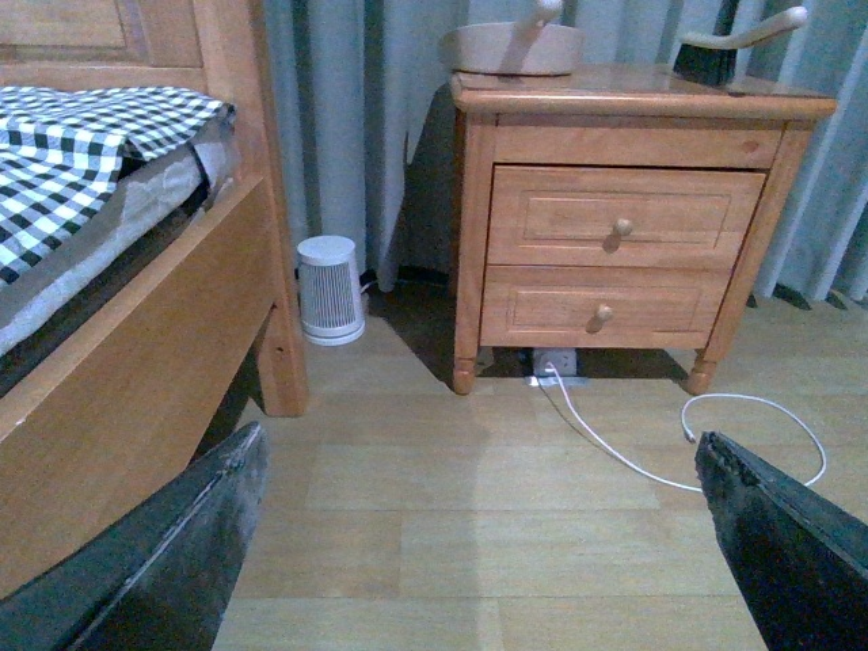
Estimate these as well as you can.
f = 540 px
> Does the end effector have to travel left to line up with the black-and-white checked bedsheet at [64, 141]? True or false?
True.
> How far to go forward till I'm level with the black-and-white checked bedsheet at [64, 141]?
0.340 m.
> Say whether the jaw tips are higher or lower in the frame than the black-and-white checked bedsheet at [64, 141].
Lower.
